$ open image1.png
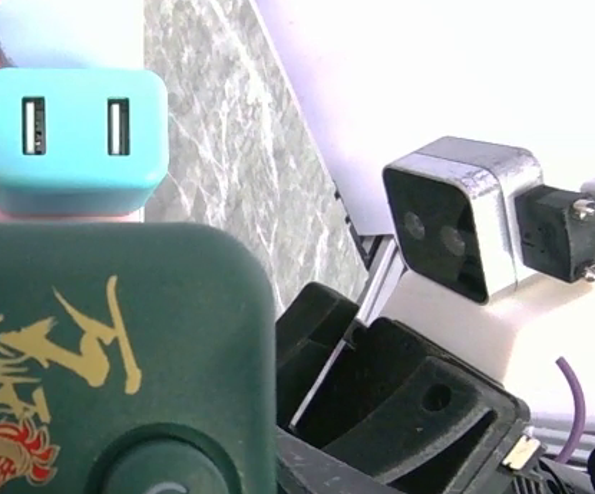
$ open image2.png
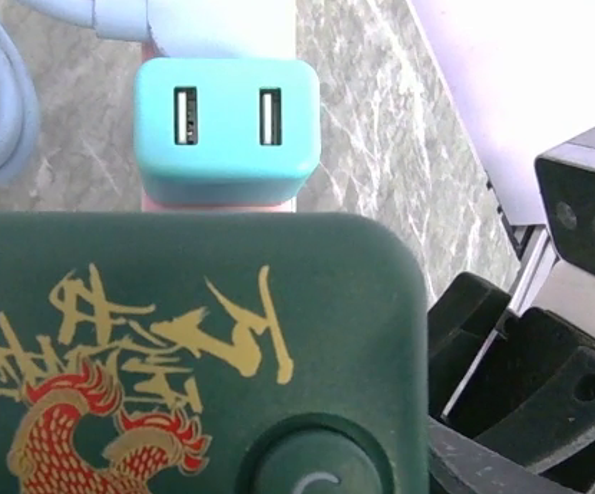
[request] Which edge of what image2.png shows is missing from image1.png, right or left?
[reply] Left.
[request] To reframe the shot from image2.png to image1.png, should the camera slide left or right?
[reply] Right.
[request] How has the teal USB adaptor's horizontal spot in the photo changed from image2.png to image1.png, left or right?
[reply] Left.
